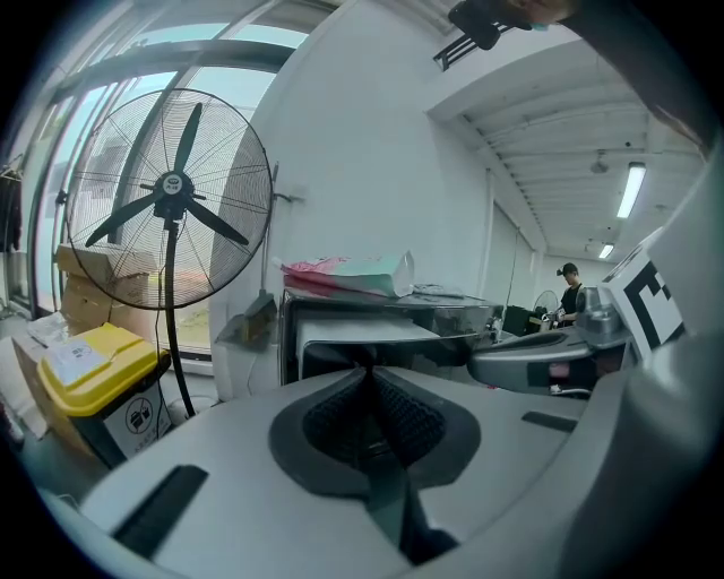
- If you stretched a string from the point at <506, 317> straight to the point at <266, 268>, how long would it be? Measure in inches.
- 114.3 in.
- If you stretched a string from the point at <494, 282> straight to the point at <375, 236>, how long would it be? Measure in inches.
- 93.1 in.
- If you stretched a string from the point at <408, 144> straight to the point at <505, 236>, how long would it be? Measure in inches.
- 93.7 in.
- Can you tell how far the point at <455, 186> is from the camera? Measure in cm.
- 128.4 cm.
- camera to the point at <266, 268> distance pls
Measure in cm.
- 71.0 cm.
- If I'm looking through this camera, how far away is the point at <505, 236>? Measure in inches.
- 89.9 in.
